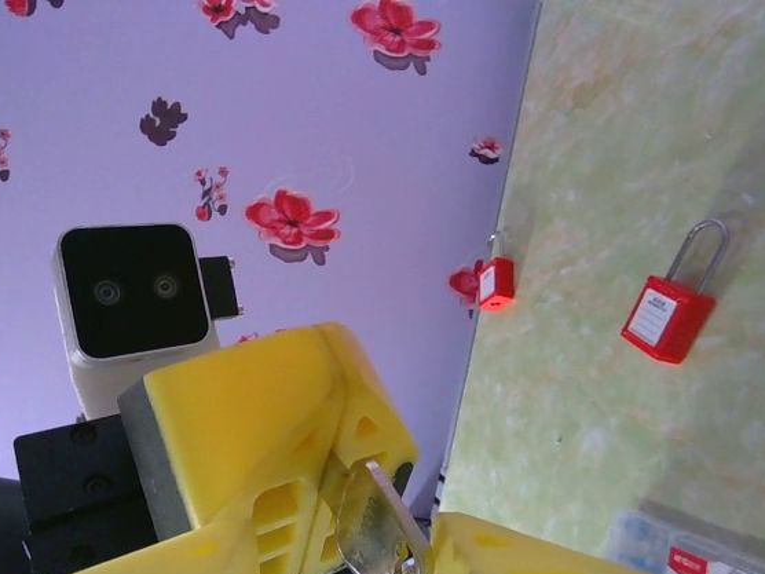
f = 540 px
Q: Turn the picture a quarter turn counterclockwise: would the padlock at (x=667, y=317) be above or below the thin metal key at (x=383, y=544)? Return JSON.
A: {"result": "above"}
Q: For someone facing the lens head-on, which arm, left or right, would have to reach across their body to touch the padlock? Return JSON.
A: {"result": "right"}
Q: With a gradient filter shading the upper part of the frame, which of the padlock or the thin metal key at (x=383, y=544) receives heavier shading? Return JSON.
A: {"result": "the padlock"}
